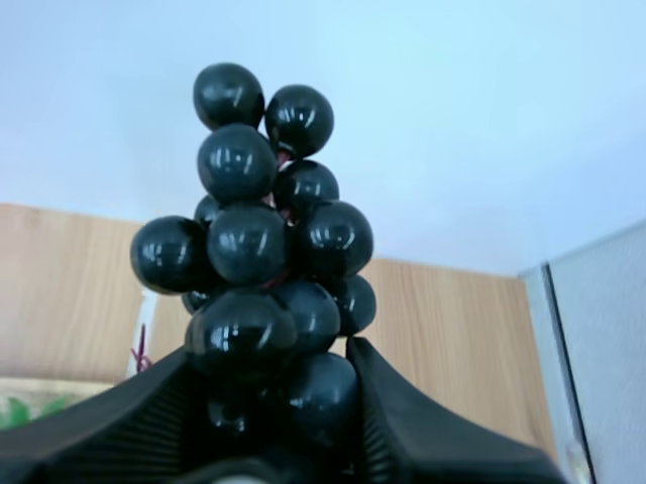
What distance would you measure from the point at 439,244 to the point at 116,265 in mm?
321

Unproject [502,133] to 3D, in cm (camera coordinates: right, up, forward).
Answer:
(11.4, 7.3, 25.2)

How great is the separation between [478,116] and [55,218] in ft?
1.213

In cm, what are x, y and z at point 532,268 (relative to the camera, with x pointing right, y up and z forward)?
(25.5, -2.8, 47.8)

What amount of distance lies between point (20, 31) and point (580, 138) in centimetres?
32.5

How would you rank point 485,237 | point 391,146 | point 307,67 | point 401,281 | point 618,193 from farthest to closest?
point 401,281 > point 485,237 > point 618,193 > point 391,146 > point 307,67

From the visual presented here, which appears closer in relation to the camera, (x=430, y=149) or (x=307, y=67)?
(x=307, y=67)

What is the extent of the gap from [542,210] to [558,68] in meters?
0.173

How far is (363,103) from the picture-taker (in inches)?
9.08

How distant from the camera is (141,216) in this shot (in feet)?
1.232

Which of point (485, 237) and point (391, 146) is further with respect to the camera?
point (485, 237)

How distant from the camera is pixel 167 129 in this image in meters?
0.258

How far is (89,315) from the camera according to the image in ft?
1.107

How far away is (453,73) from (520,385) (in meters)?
0.375

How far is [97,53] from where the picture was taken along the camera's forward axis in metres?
0.203

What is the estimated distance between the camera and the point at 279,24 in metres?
0.183

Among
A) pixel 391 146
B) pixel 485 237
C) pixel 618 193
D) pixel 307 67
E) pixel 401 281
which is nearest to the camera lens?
pixel 307 67

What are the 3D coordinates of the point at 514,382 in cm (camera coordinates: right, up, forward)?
(21.4, -15.5, 44.0)

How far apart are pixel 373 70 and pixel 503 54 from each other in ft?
0.212

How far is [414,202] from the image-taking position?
33.9 cm

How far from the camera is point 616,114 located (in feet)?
0.758

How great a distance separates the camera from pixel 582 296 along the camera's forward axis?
1.375 ft
